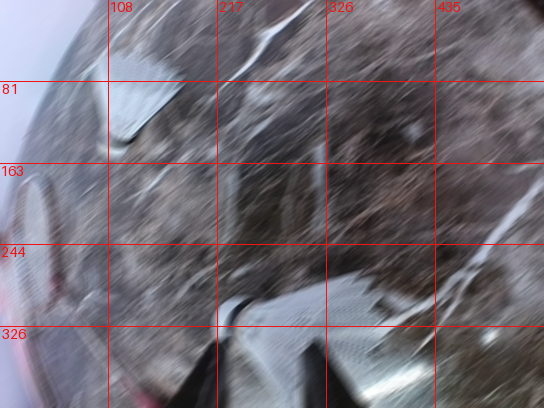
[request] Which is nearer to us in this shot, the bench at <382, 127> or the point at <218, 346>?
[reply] Should be the point at <218, 346>.
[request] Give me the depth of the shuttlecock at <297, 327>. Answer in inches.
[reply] 5 inches from the camera.
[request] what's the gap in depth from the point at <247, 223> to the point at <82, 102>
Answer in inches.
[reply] The point at <82, 102> sits 5 inches further back.
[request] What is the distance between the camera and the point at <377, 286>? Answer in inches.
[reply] I'd say 5 inches.
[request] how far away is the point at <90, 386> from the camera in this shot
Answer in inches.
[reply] 11 inches or so.
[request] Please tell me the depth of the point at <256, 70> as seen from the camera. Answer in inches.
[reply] It's about 6 inches away.
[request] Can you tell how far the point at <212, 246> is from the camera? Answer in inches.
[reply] Roughly 7 inches from the viewpoint.
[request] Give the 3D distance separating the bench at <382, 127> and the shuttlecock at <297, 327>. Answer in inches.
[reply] Looks like 4 inches.
